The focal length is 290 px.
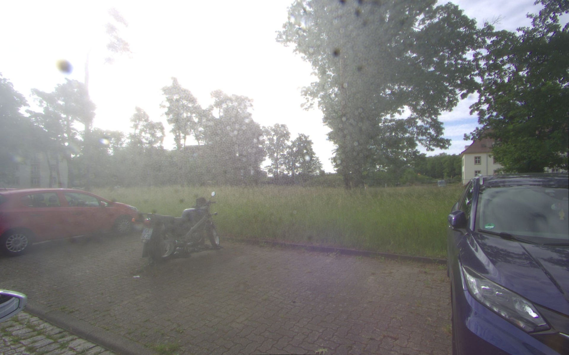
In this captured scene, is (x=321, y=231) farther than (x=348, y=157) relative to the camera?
No

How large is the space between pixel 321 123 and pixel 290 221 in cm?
2266

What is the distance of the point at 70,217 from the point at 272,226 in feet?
17.2

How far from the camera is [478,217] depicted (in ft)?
8.90

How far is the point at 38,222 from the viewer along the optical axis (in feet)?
22.8

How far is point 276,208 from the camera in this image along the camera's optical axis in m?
8.13

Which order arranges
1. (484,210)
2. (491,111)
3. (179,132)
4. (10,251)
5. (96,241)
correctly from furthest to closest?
(179,132) > (491,111) > (96,241) > (10,251) > (484,210)

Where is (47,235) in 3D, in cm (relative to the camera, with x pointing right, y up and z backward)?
(-582, -123, -715)

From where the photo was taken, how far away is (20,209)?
672 centimetres

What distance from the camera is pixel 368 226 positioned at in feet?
21.9

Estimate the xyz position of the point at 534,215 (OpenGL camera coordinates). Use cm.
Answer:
(341, -42, -398)

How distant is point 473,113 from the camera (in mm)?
45074

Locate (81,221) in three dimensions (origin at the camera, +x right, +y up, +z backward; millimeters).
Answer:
(-5422, -996, -7756)

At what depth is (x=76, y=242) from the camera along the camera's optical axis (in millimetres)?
7879

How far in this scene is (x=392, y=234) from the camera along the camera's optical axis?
6398 millimetres

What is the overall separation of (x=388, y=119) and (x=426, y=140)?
4338mm

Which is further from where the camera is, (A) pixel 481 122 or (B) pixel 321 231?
(A) pixel 481 122

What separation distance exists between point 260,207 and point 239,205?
2.83 ft

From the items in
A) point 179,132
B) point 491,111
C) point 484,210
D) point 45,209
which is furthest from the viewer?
point 179,132

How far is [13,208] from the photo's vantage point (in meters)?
6.65

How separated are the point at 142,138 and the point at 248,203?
77447mm

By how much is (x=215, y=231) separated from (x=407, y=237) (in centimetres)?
447
